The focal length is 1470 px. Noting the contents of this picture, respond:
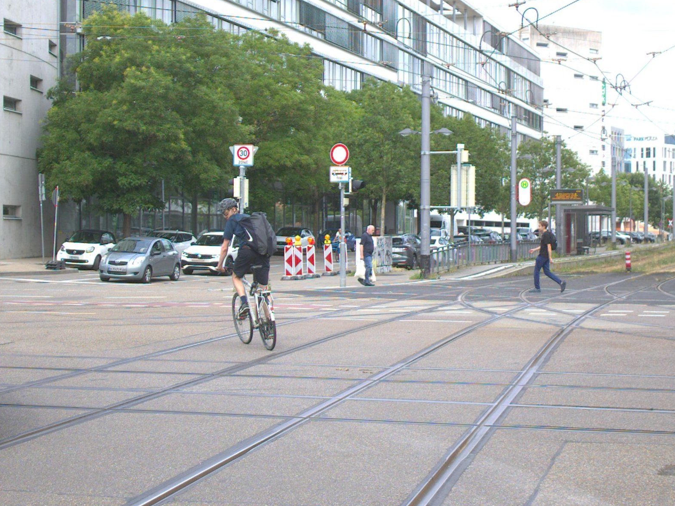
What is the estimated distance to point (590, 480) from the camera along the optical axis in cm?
905

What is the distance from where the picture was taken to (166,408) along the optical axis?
41.2ft

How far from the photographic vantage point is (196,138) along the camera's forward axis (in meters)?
58.3

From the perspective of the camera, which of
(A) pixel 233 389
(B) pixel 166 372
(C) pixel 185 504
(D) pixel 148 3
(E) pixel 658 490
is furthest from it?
(D) pixel 148 3

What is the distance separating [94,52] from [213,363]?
45512 mm

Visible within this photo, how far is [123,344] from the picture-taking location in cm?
1952

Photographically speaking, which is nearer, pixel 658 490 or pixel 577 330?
pixel 658 490

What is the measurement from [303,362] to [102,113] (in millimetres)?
42416

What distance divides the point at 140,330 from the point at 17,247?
37.7 m

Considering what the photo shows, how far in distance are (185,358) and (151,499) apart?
915cm

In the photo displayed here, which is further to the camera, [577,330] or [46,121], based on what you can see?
[46,121]

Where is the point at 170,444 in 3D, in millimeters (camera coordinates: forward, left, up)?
(10354, 1181, -1348)

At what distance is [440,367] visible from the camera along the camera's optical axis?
16.5 meters

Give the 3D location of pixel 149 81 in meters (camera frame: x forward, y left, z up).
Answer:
(55.96, 7.19, 6.51)

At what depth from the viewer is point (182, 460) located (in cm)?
968

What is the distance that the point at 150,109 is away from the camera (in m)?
56.6

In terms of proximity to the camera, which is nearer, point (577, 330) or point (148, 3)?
point (577, 330)

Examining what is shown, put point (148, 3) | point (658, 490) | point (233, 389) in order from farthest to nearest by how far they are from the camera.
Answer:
point (148, 3), point (233, 389), point (658, 490)

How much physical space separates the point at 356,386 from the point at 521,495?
602cm

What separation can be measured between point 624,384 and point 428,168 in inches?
1790

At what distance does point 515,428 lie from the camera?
37.6 ft

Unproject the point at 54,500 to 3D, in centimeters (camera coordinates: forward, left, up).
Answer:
(823, 159, -138)

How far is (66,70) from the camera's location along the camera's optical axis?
64.9 m
